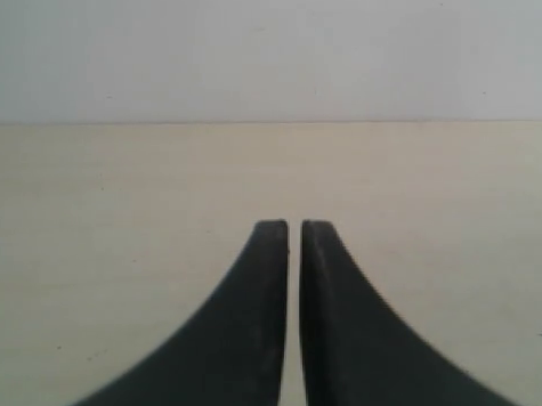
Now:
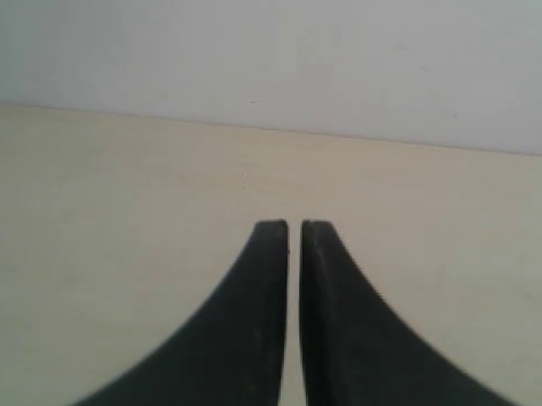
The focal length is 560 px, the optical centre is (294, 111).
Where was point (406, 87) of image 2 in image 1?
[264, 67]
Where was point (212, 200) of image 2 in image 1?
[66, 204]
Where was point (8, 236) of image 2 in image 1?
out of view
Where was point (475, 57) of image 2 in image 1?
[325, 33]
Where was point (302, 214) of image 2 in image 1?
[167, 206]
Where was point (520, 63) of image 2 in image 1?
[367, 35]
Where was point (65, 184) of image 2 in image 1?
out of view
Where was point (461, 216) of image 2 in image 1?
[323, 186]
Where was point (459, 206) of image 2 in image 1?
[321, 177]
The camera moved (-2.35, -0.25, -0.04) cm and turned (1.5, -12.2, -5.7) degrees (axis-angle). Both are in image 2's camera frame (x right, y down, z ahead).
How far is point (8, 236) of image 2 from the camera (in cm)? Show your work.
Match in image 1: out of view, so can't triangulate
Estimated depth ~ 46.9 cm
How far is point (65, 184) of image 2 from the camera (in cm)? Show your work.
Match in image 1: out of view, so can't triangulate
Estimated depth ~ 55.1 cm
